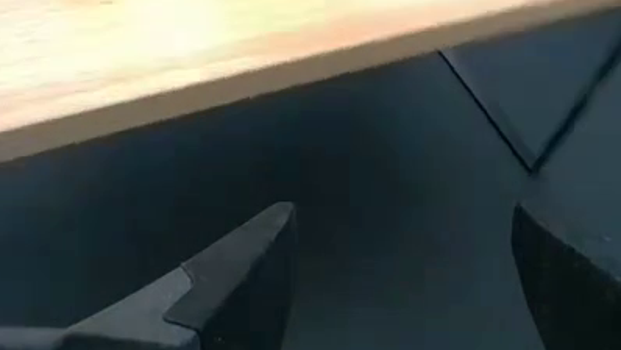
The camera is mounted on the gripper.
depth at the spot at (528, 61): 36.6 cm
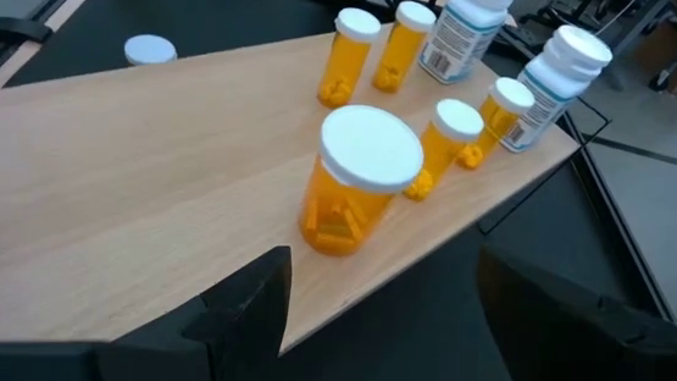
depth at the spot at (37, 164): 19.0 cm
